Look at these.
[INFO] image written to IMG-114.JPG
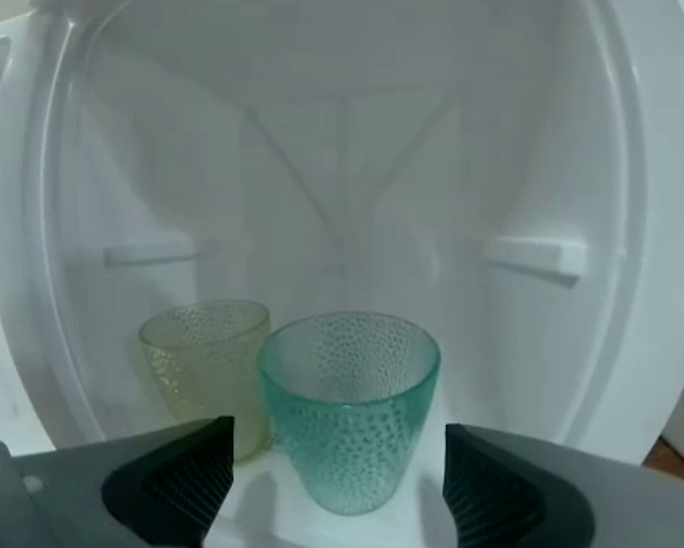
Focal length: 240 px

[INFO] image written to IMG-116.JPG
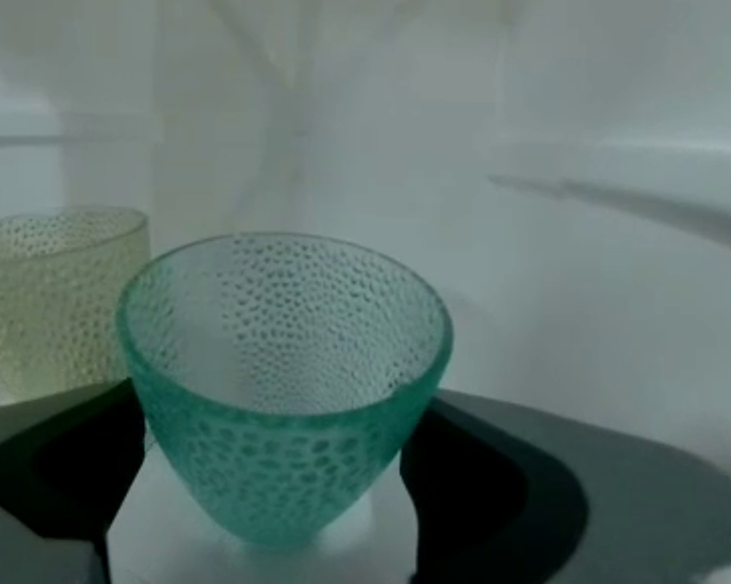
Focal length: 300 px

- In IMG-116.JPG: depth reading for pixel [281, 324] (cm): 10.1
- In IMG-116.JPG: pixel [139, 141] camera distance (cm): 14.1
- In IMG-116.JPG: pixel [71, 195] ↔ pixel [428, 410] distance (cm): 18.9
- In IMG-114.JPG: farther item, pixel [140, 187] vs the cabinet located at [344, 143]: cabinet located at [344, 143]
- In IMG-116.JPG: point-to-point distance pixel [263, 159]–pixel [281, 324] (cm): 11.3
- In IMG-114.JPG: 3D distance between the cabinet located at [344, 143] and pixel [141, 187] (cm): 16.6
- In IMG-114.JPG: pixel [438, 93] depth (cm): 17.6
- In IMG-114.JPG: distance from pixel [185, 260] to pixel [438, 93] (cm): 24.6
